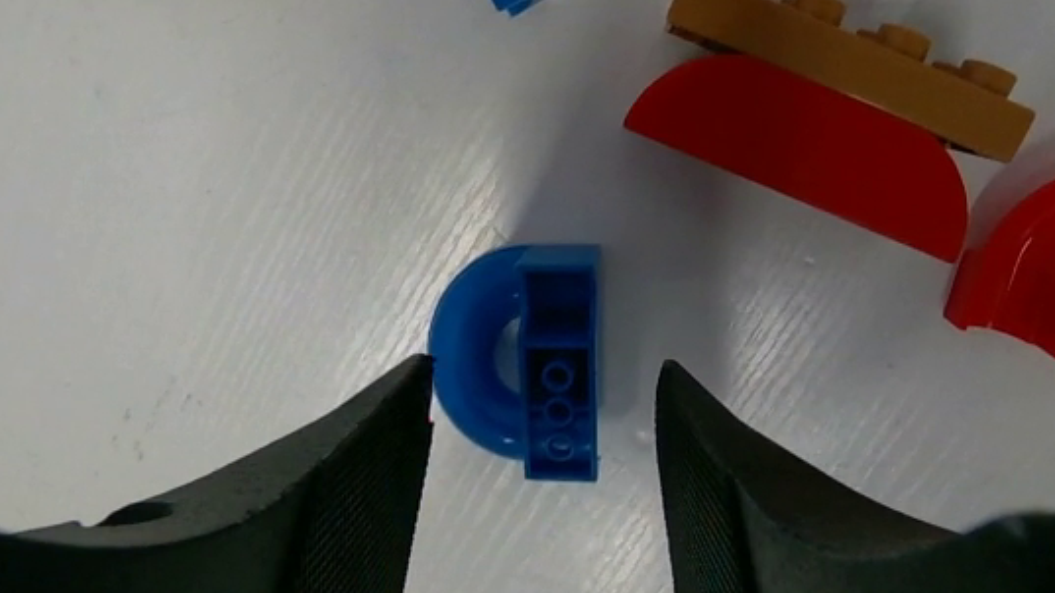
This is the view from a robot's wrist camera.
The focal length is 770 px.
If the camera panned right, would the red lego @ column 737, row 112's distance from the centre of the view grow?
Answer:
no
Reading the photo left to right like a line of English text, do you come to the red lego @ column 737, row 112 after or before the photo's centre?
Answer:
after
